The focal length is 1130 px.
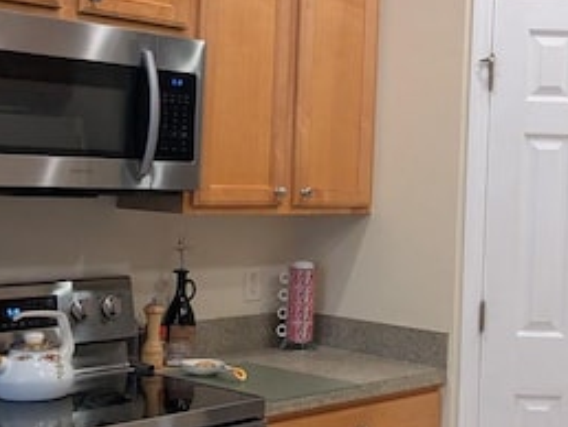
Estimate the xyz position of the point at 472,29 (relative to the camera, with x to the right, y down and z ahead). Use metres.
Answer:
(0.57, -0.55, 3.36)

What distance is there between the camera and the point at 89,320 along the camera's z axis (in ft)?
10.3

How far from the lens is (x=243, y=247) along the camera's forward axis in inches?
143

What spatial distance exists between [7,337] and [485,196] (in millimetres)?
1421

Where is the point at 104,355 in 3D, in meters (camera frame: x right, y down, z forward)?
(-0.49, 0.39, 3.16)

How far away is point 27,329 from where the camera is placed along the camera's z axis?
2.99m

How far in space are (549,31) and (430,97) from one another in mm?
407

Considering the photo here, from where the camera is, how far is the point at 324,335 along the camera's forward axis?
12.2ft

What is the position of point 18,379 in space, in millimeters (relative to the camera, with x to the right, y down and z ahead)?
(-616, 388, 2678)

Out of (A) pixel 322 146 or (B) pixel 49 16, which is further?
(A) pixel 322 146

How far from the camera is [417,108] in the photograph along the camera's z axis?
347 cm

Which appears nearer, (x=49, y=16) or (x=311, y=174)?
(x=49, y=16)

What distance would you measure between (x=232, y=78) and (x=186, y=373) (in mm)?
827

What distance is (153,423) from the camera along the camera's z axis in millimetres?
2553

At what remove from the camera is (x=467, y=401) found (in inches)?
132

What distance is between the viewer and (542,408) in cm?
335

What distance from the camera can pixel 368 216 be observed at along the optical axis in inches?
141

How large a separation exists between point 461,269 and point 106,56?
4.10ft

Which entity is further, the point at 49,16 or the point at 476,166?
the point at 476,166

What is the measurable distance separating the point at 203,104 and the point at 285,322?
907 mm

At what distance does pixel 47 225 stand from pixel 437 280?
1.16 metres
